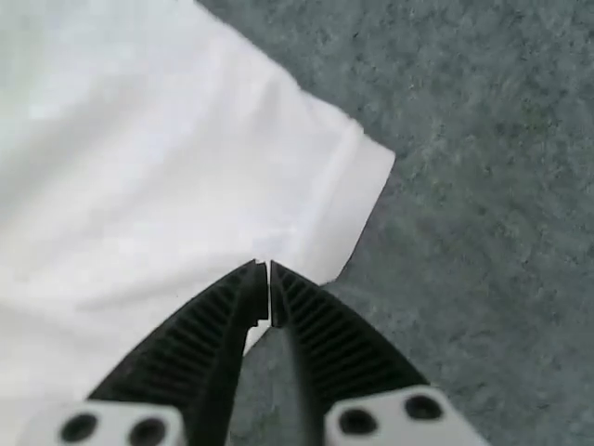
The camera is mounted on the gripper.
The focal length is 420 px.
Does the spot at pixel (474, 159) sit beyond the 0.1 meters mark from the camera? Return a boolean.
True

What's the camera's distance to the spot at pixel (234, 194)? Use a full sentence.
From the viewpoint of this photo, the spot at pixel (234, 194) is 0.184 meters away.

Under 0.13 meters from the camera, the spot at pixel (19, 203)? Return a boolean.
False

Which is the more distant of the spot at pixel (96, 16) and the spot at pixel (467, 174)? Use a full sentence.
Of the spot at pixel (96, 16) and the spot at pixel (467, 174), the one sitting further away is the spot at pixel (467, 174).

